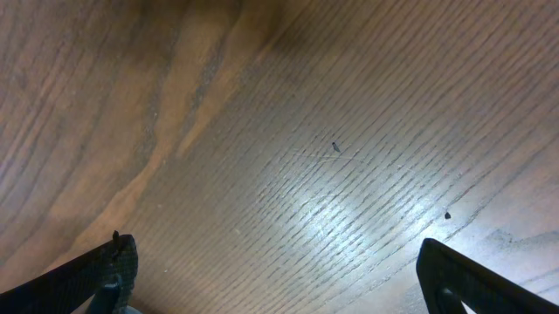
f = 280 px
The surface at (485, 163) sits deeper in the scene than the surface at (63, 276), by 3.9 in.
Measured from the camera, the surface at (29, 72) is 6.6 in away.
From where the picture was taken, the surface at (438, 62) is about 5.9 in away.
